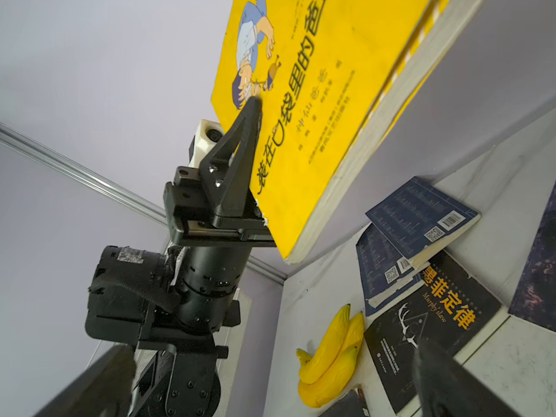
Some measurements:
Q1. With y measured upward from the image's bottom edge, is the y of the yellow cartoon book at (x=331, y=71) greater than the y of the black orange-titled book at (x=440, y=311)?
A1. yes

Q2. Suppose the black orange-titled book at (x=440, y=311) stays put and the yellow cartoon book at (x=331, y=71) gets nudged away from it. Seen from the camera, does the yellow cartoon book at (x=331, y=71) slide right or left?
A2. left

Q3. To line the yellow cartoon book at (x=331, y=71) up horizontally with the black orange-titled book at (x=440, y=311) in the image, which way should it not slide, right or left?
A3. left

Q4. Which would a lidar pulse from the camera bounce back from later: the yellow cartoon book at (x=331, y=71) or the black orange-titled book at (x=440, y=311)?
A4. the black orange-titled book

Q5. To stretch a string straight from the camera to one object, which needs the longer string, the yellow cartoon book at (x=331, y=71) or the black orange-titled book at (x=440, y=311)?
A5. the black orange-titled book

